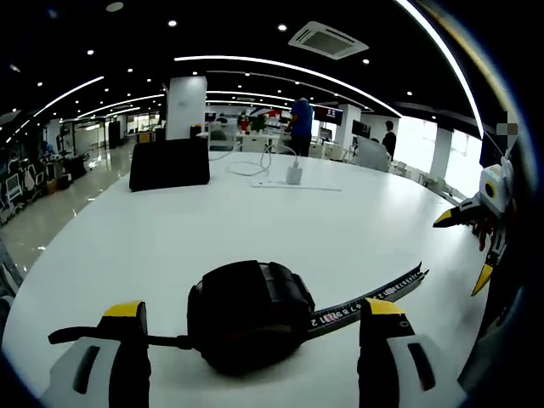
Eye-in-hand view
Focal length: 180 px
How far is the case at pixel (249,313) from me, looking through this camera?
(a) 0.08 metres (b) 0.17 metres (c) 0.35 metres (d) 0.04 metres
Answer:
a
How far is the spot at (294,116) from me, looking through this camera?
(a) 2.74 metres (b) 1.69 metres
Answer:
a
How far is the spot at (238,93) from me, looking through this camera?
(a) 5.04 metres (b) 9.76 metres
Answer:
a
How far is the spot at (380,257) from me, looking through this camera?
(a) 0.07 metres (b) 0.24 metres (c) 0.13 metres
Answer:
b
